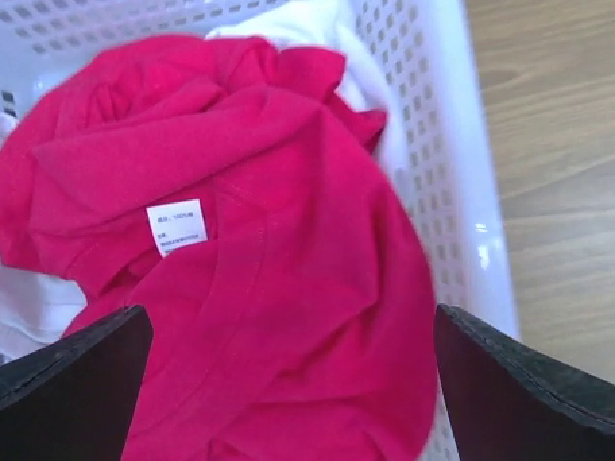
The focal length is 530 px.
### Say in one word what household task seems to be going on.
laundry

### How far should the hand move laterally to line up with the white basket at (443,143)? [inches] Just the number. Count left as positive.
-2.1

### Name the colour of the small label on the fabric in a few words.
white with dark print

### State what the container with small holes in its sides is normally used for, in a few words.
holding laundry or other items

